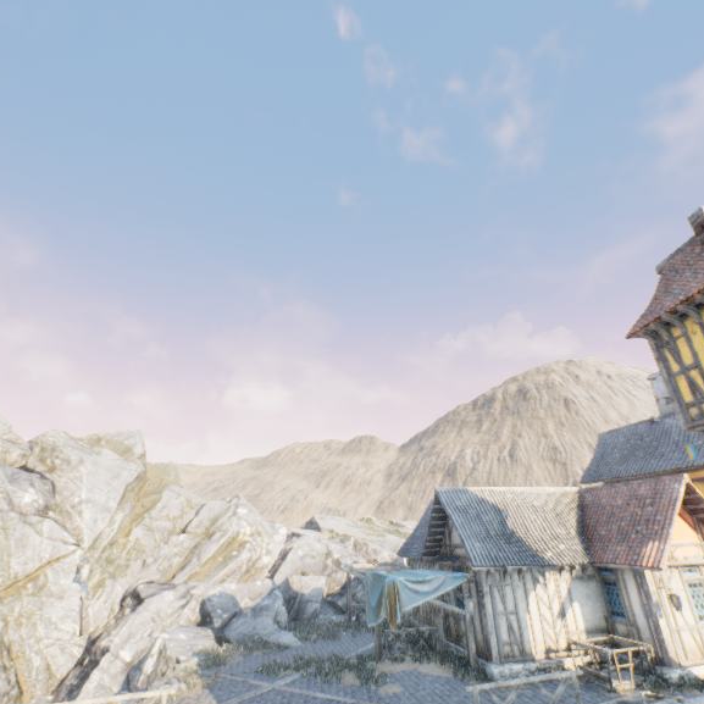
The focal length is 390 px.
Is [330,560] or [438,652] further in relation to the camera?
[330,560]

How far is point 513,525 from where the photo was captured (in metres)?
17.0

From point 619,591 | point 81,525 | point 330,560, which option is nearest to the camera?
point 619,591

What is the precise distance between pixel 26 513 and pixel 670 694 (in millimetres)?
30074

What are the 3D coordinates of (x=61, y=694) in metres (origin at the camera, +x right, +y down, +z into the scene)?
(-13.15, 15.55, 18.50)

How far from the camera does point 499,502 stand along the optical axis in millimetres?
17981

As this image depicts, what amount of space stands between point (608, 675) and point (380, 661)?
26.6ft

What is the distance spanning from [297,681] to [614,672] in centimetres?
1101

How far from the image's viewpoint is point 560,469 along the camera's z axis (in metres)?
72.6

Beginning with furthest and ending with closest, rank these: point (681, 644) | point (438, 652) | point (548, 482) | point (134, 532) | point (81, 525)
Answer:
point (548, 482)
point (134, 532)
point (81, 525)
point (438, 652)
point (681, 644)

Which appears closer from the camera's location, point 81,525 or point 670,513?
point 670,513

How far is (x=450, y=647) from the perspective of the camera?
16.3 m

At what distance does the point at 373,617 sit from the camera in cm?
1582

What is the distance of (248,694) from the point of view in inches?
514

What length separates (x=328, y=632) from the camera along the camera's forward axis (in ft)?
66.1

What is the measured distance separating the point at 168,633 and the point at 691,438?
25.7m

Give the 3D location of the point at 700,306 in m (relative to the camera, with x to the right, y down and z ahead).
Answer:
(9.15, -1.18, 9.97)

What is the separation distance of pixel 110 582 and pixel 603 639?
2467 centimetres

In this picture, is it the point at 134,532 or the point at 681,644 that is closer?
the point at 681,644

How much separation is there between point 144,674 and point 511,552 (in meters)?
15.7

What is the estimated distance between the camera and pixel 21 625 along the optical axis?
779 inches

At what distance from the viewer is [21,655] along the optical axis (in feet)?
63.0

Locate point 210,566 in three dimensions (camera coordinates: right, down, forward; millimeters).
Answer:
(-8728, 13293, 24797)
